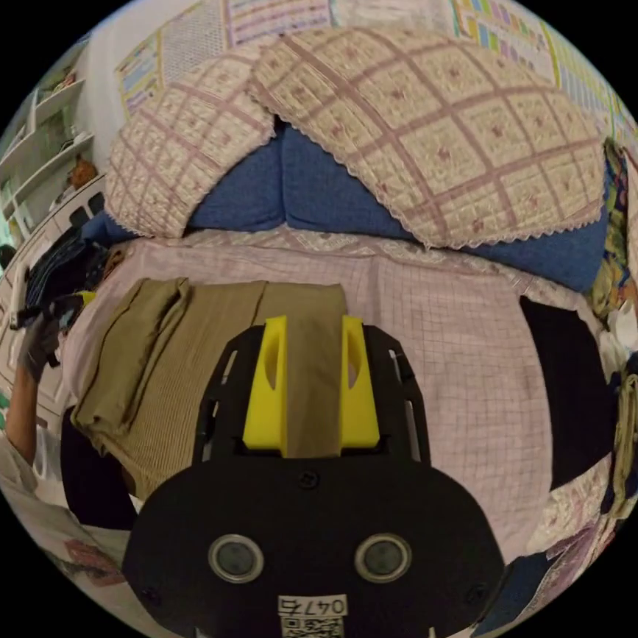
Input: How far apart, point to point, are the spot at (484,192) and the spot at (249,168)? (Unit: cm) No need to be exact. Answer in JSON.
Output: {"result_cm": 52}
Input: How far is the spot at (250,246) to the spot at (213,352)? (Unit: cm) No need to be exact. Answer in JSON.
Output: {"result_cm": 29}
Input: In this picture, how far from the camera is the spot at (484,192)? (Unit: cm) No need to be exact. Answer in JSON.
Output: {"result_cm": 27}
Input: Quick one: depth of the spot at (213,352)? (Unit: cm) No need to be exact. Answer in JSON.
Output: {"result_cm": 28}
Input: In this picture, how far from the camera is the spot at (249,168)? (Unit: cm) No need to be exact. Answer in JSON.
Output: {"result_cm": 41}
